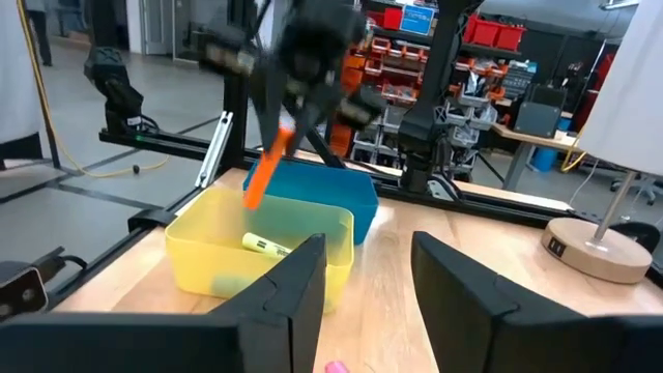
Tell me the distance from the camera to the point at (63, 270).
320 millimetres.
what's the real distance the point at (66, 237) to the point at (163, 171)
929 millimetres.
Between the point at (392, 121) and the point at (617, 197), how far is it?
1697 millimetres.
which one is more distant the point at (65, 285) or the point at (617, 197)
The point at (617, 197).
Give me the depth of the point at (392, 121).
2141 millimetres.
